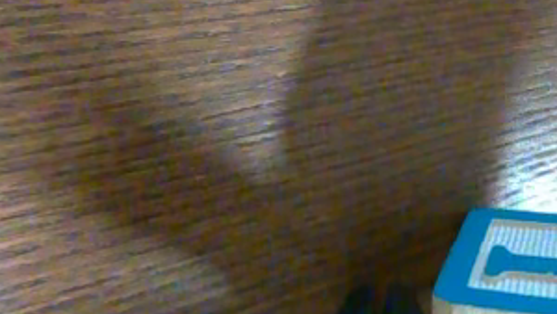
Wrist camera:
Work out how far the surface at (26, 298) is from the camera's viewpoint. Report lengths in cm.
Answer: 8.4
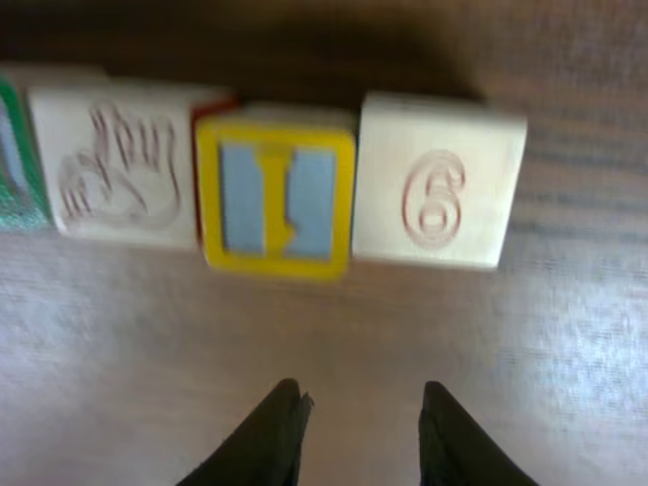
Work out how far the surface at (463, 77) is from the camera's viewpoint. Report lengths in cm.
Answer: 10.2
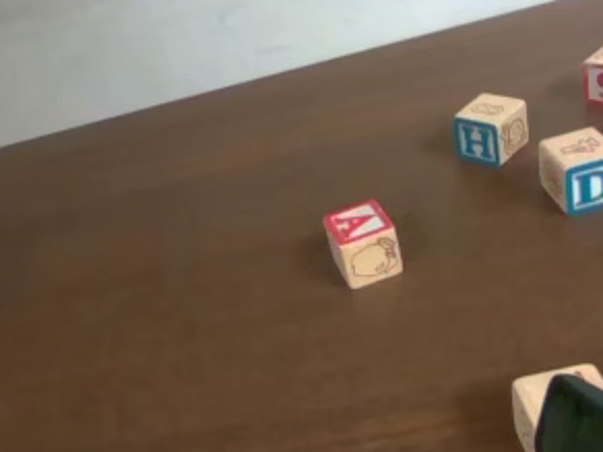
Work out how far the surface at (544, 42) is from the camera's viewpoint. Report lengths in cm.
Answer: 53.5
